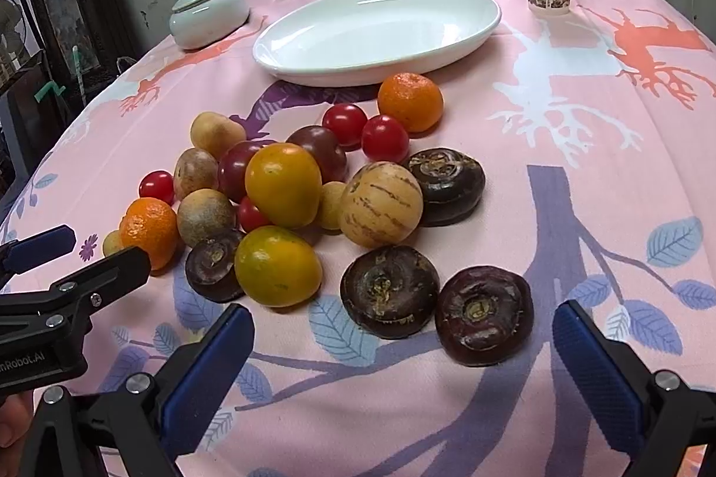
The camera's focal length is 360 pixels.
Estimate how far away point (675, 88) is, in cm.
23.1
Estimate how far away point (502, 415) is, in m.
0.122
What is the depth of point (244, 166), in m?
0.202
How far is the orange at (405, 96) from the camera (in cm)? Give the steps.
Physical size ≈ 4.5 cm
Edge pixels: (383, 81), (439, 119)
Apparent size = sqrt((439 - 383)^2 + (119 - 81)^2) = 68 px
Depth = focal length * physical size / apparent size = 360 * 4.5 / 68 = 23.8 cm
